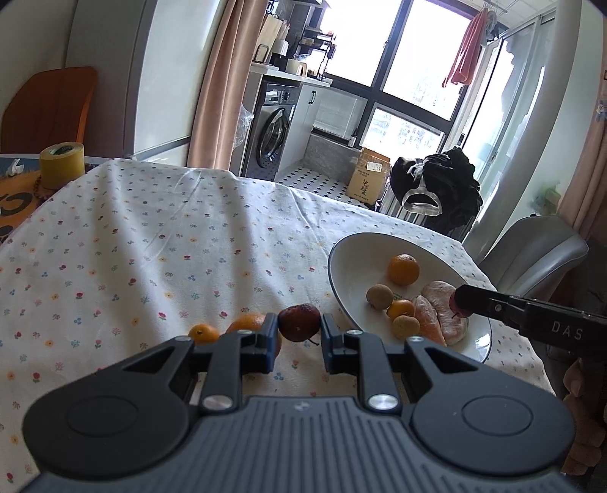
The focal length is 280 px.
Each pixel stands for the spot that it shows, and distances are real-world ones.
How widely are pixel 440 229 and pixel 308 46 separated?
7.174 feet

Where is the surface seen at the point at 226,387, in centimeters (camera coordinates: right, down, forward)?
(-1.9, 3.5, 6.5)

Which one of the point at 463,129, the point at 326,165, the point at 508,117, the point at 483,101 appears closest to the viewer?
the point at 508,117

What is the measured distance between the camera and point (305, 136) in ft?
8.155

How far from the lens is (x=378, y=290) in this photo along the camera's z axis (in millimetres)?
278

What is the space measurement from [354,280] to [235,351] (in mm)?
233

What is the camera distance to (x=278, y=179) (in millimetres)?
2286

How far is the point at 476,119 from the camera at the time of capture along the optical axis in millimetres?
1607

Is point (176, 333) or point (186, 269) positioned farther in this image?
point (186, 269)

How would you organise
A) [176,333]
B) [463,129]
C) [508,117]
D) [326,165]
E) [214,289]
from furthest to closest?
[326,165] → [463,129] → [508,117] → [214,289] → [176,333]

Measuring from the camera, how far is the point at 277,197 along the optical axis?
0.437 metres

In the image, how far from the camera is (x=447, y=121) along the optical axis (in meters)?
2.182

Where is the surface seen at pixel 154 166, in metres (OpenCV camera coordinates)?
(-0.243, -0.144, 0.410)

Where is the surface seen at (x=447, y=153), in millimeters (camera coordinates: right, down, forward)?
(669, -457, 1105)

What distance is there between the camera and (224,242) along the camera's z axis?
1.017 ft

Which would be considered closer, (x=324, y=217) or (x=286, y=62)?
(x=324, y=217)

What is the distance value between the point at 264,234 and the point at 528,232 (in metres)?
1.164

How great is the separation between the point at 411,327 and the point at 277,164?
1.981m

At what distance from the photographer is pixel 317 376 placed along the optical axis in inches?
8.22

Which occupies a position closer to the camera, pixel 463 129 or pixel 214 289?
pixel 214 289

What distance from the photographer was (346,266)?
29.9cm

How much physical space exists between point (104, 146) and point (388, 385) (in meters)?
1.054

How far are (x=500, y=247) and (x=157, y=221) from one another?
4.255ft
